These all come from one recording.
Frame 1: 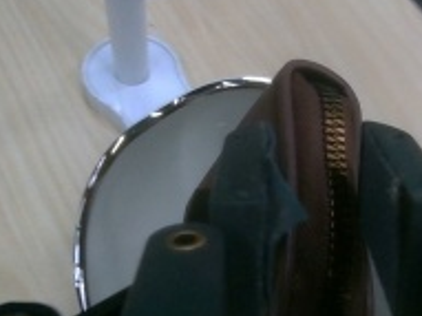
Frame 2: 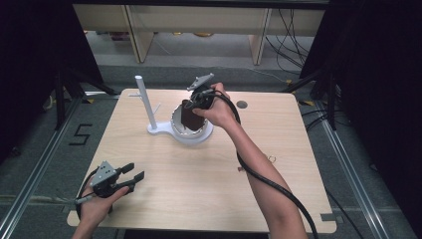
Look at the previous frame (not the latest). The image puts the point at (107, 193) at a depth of 18.9 cm.
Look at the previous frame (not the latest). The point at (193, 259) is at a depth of 6.6 cm.
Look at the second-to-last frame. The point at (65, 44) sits 31.9 cm from the camera.
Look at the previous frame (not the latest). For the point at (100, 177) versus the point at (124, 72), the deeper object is the point at (124, 72).
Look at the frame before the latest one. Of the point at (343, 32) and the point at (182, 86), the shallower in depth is the point at (182, 86).
